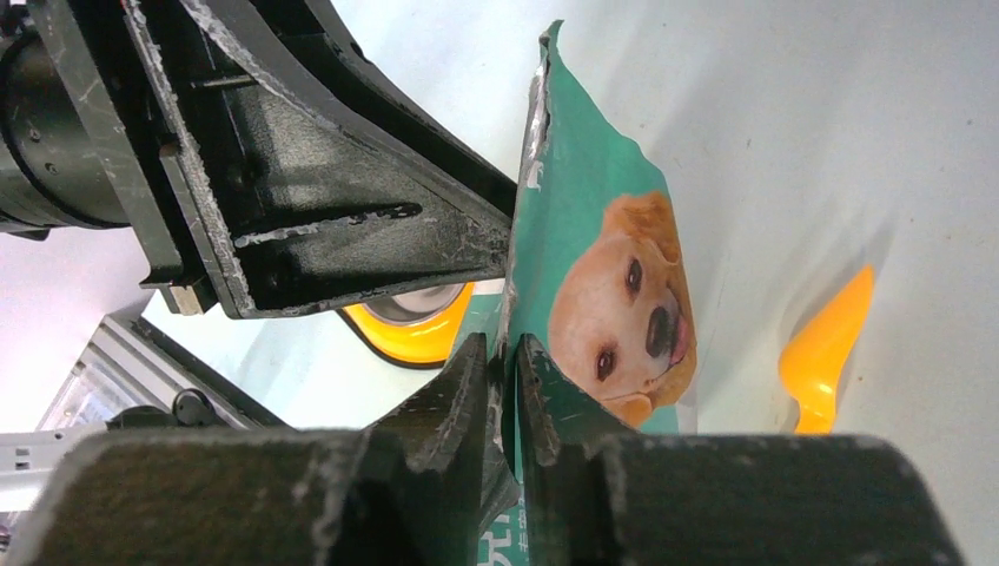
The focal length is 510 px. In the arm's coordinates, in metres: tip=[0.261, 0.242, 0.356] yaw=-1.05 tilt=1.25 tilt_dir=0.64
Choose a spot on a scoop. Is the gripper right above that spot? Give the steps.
Scoop: pixel (813, 356)
Spot straight below the gripper: (632, 426)
Offset right in the picture ≈ 0.141 m
Offset up in the picture ≈ 0.043 m
Picture right, in the arm's axes = (cos(yaw), sin(yaw)) = (cos(-1.05), sin(-1.05)) = (0.498, -0.867)
Picture up, in the arm's axes = (-sin(yaw), cos(yaw)) = (0.867, 0.498)
Move = offset right * picture right + offset up * picture up = 0.141 * (0.498, -0.867) + 0.043 * (0.867, 0.498) = (0.107, -0.101) m
New position = tip + move = (0.261, 0.242) + (0.107, -0.101) = (0.368, 0.141) m
Distance to move = sqrt(0.107^2 + (-0.101)^2) = 0.147 m
Lined up (within 0.02 m)? 0.147 >= 0.02, so no
